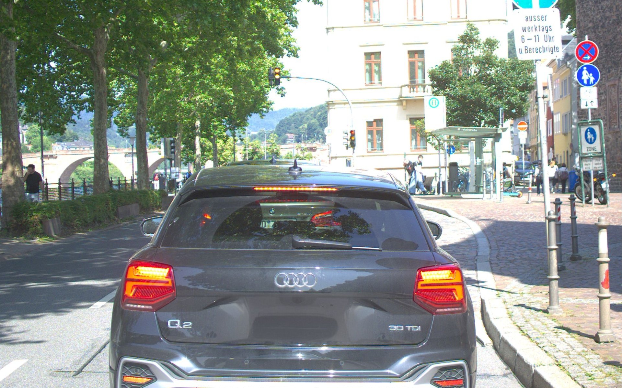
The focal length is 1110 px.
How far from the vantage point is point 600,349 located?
793cm

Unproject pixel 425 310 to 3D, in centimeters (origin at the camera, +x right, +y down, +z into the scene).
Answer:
(52, 54, 497)

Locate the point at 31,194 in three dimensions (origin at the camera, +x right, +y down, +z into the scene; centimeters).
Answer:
(-684, 12, 2740)

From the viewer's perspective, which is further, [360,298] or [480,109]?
[480,109]

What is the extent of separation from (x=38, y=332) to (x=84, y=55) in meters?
31.6

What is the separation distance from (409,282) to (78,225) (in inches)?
1011

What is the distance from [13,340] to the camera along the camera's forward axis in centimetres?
982

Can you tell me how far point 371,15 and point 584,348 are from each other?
6210 cm

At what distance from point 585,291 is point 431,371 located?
7.00 metres

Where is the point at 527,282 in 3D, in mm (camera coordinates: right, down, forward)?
(2592, 1094, 13156)

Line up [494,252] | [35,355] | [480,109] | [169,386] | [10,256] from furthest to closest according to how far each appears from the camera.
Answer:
[480,109] → [10,256] → [494,252] → [35,355] → [169,386]

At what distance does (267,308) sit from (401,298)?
0.60 metres

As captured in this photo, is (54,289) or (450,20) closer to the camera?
(54,289)

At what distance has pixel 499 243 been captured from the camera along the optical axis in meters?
19.2

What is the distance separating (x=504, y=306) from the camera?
10455mm

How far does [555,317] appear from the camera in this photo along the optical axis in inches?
374

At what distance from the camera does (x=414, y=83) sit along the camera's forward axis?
223ft

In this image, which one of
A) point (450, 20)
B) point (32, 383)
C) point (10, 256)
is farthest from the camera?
point (450, 20)

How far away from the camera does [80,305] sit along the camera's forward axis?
477 inches

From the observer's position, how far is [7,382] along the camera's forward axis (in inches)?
309

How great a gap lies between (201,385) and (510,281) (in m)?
8.81

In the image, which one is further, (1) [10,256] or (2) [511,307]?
(1) [10,256]

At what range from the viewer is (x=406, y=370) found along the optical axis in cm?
498
